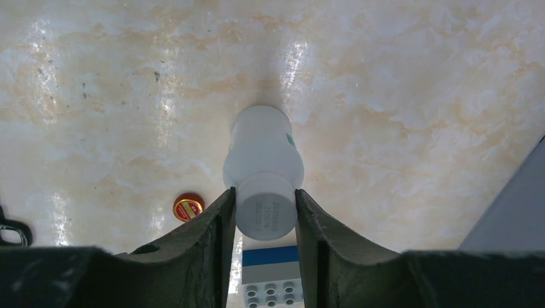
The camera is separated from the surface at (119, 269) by 1.5 inches.
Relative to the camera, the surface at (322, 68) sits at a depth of 7.7 inches.
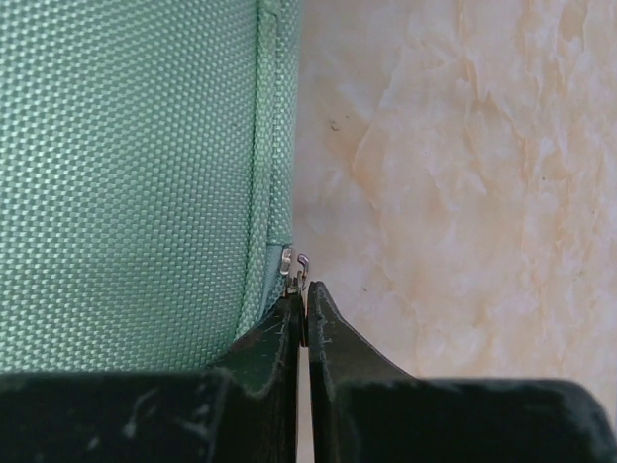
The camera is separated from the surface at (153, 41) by 4.2 inches.
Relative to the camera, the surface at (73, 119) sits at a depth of 4.0 inches.
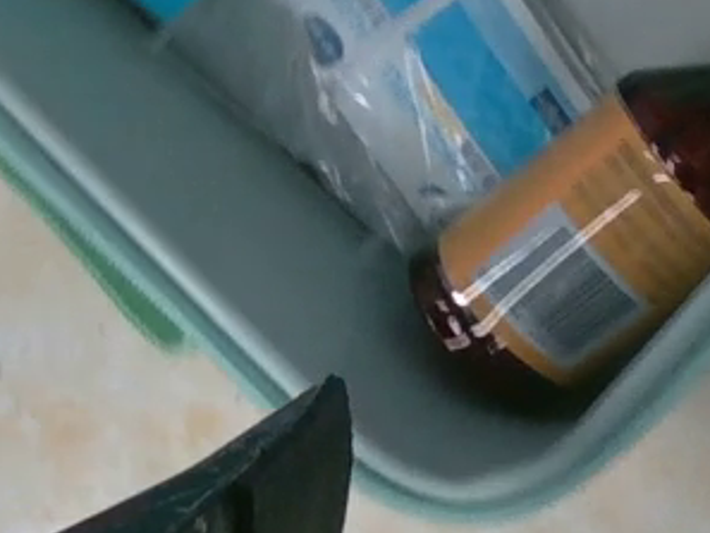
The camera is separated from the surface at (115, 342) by 12.4 inches.
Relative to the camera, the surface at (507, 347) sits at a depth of 8.0 inches.
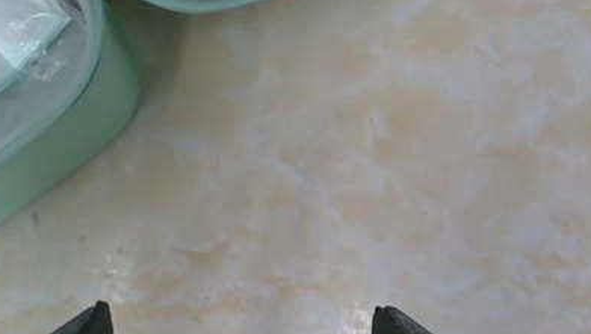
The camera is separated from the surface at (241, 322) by 12.5 inches.
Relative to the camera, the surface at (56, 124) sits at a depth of 9.8 inches.
